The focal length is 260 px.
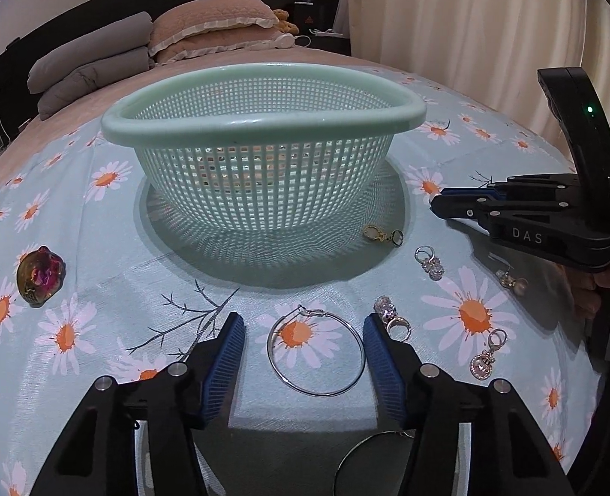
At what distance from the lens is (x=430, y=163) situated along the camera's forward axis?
23.6cm

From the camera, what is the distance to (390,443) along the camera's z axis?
0.082 m

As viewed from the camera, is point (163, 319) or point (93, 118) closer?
point (163, 319)

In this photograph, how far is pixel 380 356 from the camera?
0.091 m

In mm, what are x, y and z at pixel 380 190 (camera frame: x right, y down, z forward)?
(59, -45, 198)

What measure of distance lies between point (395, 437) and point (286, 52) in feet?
3.472

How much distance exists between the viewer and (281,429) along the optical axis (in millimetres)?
86

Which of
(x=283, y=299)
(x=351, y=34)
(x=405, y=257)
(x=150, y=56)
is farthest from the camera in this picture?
(x=351, y=34)

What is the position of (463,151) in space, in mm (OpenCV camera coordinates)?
(189, -115, 260)

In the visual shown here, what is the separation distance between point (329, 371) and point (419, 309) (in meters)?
0.060

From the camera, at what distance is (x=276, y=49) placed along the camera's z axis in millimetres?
869

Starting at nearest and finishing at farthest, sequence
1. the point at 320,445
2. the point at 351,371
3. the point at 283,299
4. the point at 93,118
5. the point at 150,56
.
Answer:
the point at 320,445
the point at 351,371
the point at 283,299
the point at 93,118
the point at 150,56

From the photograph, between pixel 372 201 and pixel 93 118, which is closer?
pixel 372 201

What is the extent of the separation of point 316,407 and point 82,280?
15.9 cm

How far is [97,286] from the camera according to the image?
0.124 m

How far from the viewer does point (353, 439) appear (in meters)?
0.084

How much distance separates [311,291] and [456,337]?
8.2 cm

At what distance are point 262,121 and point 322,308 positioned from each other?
0.089 metres

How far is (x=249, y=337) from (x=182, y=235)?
0.260ft

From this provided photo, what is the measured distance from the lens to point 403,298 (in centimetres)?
13.4

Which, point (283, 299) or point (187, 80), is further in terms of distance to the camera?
point (187, 80)

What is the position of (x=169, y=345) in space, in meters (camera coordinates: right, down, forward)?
(-0.066, 0.047, 0.110)

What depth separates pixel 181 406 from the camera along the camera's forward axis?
5.9 cm
